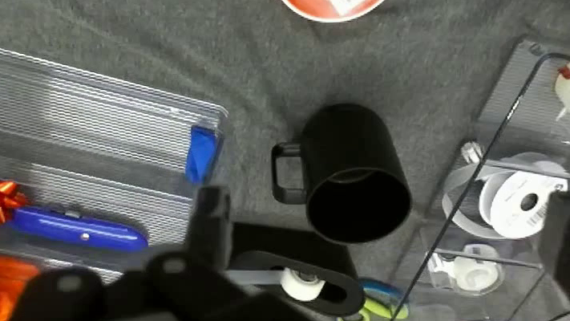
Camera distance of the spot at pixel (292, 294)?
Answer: 0.586 meters
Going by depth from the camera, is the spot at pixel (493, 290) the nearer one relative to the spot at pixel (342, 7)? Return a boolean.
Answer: False
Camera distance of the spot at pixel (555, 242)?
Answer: 0.157 meters
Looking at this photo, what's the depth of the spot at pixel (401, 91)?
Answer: 0.524 meters
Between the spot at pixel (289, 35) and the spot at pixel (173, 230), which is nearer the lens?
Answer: The spot at pixel (289, 35)
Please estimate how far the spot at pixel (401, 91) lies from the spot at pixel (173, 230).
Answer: 0.248 meters
